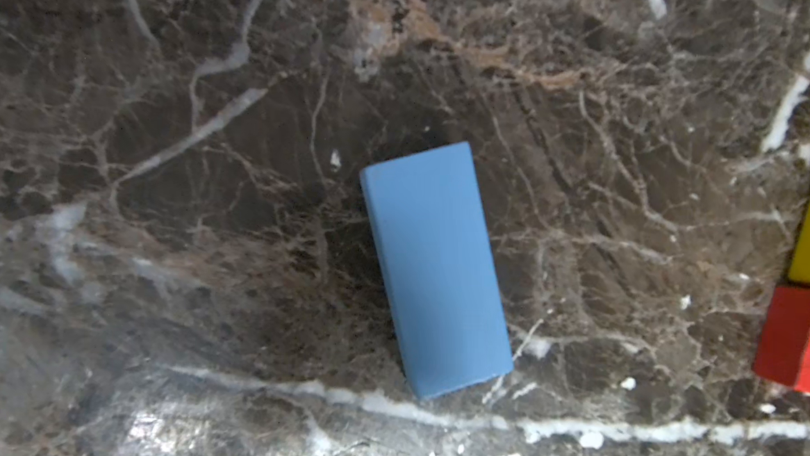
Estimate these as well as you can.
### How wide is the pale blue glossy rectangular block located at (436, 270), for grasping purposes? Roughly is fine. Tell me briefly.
3 cm

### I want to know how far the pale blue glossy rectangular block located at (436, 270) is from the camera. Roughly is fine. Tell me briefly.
That's 12 cm.

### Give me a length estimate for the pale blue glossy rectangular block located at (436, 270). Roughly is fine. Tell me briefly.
About 6 cm, I think.

